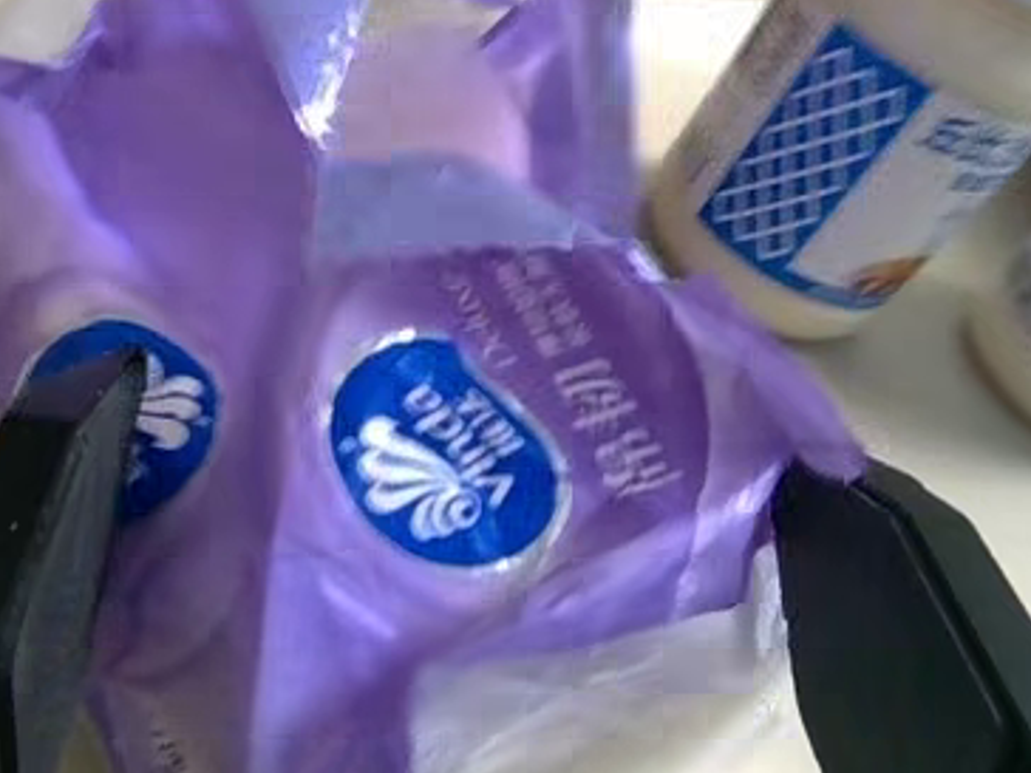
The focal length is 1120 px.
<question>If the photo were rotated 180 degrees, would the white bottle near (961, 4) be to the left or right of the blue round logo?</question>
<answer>left</answer>
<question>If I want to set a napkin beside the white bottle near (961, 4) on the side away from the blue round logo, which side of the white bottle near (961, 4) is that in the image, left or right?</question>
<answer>right</answer>
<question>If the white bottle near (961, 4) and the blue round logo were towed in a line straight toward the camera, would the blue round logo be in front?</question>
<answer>yes</answer>
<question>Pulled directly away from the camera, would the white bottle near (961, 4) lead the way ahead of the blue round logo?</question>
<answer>yes</answer>
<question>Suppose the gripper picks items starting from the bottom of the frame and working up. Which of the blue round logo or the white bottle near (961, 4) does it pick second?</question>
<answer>the white bottle</answer>
